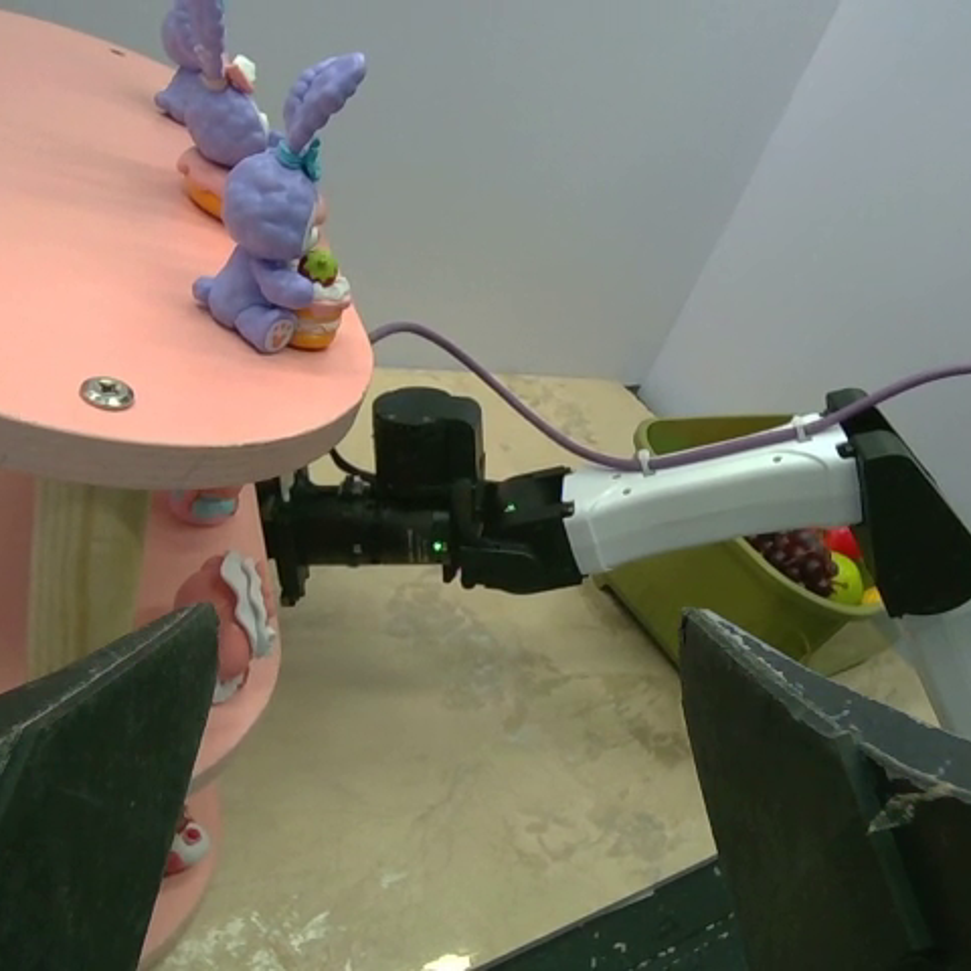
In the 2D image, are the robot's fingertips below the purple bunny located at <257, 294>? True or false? True.
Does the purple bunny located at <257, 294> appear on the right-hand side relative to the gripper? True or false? False.
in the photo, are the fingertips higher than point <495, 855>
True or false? True.
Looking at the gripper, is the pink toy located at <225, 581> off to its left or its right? My answer: left.
